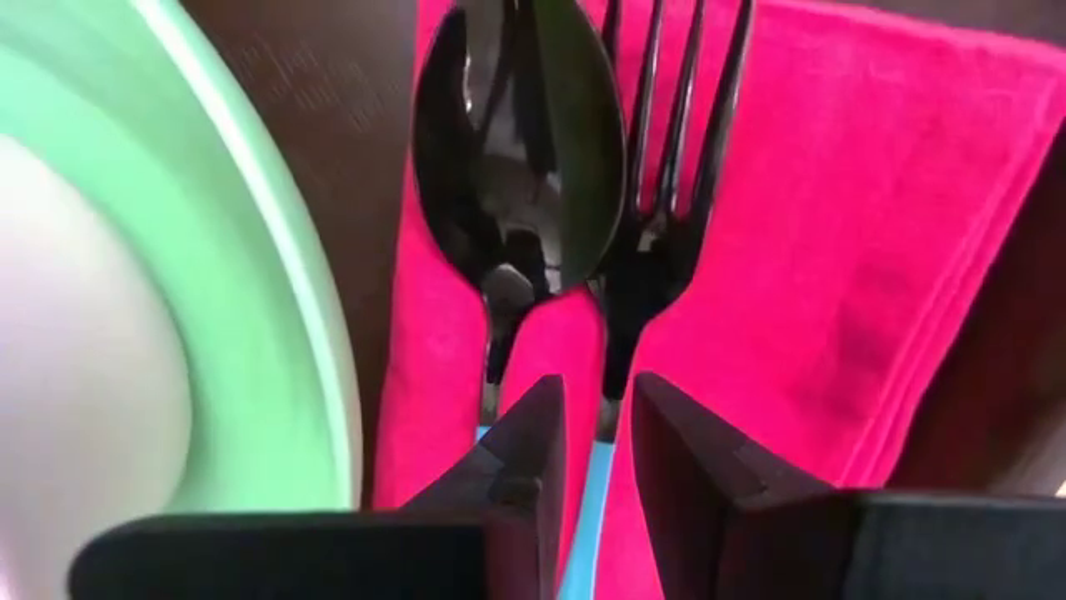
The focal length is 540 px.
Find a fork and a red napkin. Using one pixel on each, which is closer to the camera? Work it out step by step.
Fork: pixel (645, 274), depth ≈ 11.4 cm
Red napkin: pixel (901, 114), depth ≈ 9.1 cm
Comparison: 9.1 < 11.4
Answer: red napkin
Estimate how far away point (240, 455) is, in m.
0.153
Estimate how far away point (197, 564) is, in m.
0.035
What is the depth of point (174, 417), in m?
0.137
